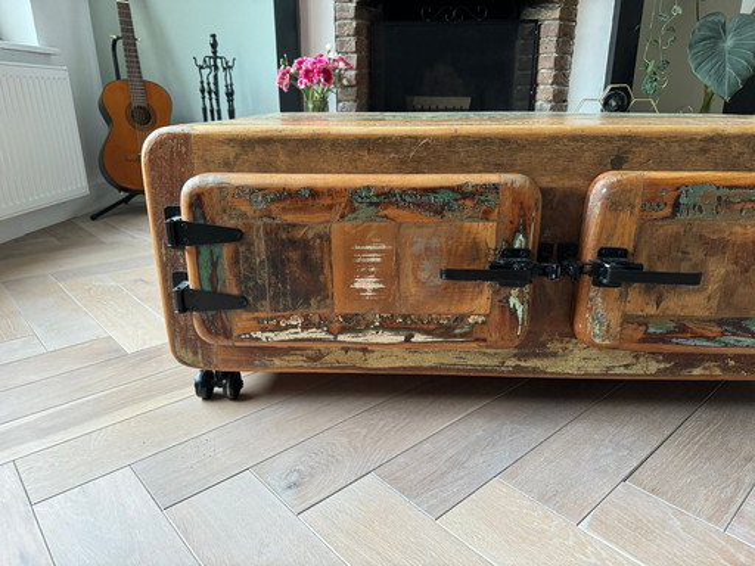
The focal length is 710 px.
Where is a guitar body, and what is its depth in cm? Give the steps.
Location: (130, 130)
Edge pixels: (117, 186), (142, 81)
Size in the image = sqrt((142 - 117)**2 + (186 - 81)**2) = 108 px
Physical size ~ 43.3 cm
Distance = focal length * physical size / size in the image = 710 * 43.3 / 108 = 284.7 cm
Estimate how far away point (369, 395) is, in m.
1.276
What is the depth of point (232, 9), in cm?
305.3
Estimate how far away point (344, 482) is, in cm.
105.1
